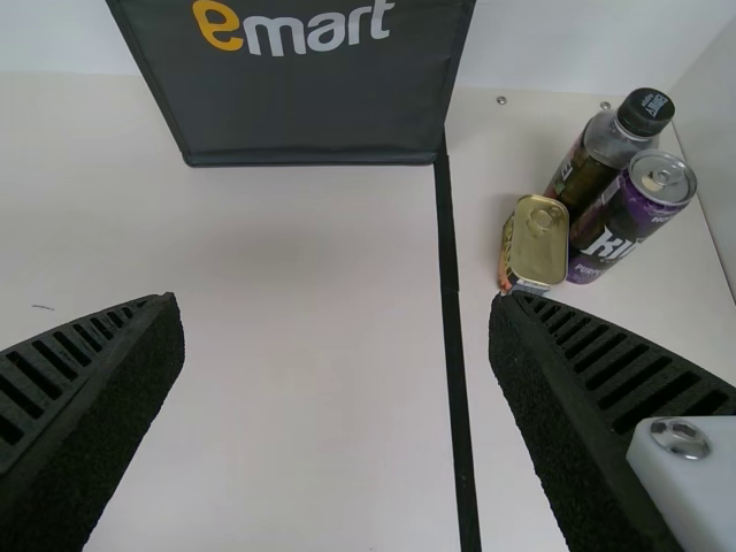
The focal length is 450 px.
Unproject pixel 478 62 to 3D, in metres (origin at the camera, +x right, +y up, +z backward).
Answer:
(0.138, 0.266, -0.563)

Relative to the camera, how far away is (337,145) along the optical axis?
19.66 inches

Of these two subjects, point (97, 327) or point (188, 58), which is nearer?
point (97, 327)

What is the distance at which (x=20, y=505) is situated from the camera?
62 mm

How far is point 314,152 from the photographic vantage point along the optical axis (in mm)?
508

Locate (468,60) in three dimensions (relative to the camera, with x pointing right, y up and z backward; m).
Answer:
(0.124, 0.268, -0.559)

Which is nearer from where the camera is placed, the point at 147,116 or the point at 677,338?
the point at 677,338

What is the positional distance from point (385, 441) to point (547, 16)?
1.606ft

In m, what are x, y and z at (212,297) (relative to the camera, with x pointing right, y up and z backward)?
(-0.158, -0.022, -0.455)

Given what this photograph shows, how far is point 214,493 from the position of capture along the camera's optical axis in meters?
0.380

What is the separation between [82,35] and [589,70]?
0.620 metres

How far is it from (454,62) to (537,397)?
1.271 ft

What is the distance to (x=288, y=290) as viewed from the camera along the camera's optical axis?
0.462 m

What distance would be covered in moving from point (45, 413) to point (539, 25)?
0.596m

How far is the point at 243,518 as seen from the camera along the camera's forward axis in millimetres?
374

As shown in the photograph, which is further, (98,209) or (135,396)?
(98,209)

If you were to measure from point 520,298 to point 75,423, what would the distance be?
9.2 cm

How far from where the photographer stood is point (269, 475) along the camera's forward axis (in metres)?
0.388

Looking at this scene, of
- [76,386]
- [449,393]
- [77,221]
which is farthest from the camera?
[77,221]

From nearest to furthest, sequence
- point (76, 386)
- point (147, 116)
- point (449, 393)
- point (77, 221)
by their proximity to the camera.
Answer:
point (76, 386), point (449, 393), point (77, 221), point (147, 116)

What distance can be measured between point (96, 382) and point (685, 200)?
0.409 m

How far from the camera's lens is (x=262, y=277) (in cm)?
46.7

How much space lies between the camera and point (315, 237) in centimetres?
49.0
